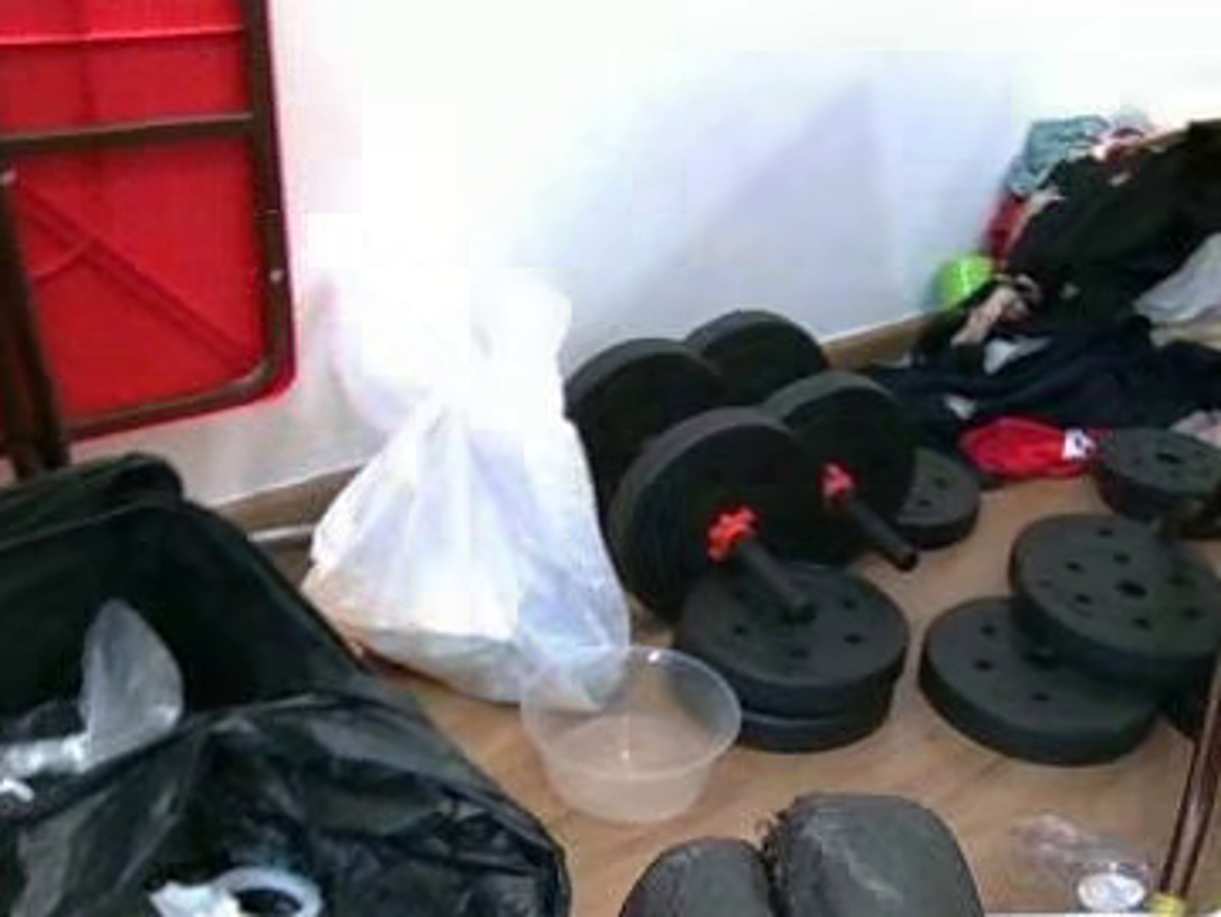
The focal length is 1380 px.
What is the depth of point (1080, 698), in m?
1.164
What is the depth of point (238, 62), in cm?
100.2
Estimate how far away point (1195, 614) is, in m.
1.221
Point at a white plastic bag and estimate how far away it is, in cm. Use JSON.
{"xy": [458, 560], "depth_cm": 112.5}
